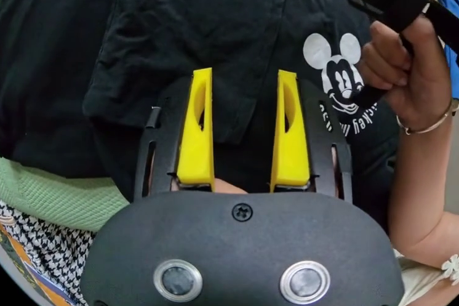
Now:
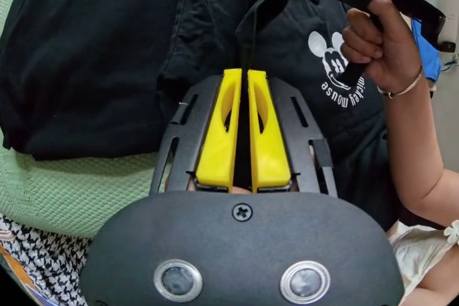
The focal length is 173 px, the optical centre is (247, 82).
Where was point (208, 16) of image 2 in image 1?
[139, 27]
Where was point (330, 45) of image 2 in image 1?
[336, 52]
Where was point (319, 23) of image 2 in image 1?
[322, 21]
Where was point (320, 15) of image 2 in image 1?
[326, 11]
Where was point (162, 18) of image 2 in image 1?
[96, 36]
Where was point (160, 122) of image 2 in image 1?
[99, 154]
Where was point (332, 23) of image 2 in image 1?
[344, 21]
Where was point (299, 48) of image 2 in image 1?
[289, 57]
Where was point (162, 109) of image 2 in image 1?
[98, 141]
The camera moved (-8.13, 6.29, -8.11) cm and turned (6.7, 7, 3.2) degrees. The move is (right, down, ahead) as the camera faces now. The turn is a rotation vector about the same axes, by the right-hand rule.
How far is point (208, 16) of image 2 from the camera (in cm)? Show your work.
Same point in image 1: (139, 27)
Lens distortion: too large to triangulate
Depth by eye ≈ 23.9 cm
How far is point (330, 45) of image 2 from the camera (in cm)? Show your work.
Same point in image 1: (336, 52)
Lens distortion: too large to triangulate
Depth by eye ≈ 39.6 cm
